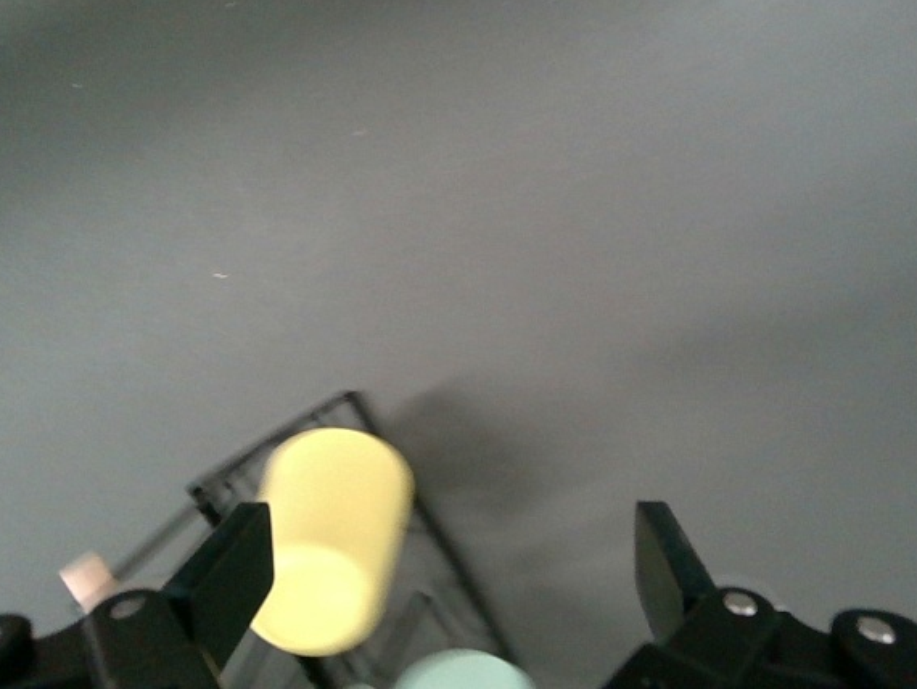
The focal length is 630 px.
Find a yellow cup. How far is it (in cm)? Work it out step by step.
Location: (337, 488)
Edge pixels: (318, 656), (343, 429)
Span in pixels = sqrt((343 - 318)^2 + (656 - 429)^2) = 228 px
Real span ≈ 10.6 cm
Distance = focal length * real span / span in pixels = 630 * 10.6 / 228 = 29.3 cm
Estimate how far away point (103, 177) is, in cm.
39.8
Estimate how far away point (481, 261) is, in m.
0.39
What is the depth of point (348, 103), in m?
0.38
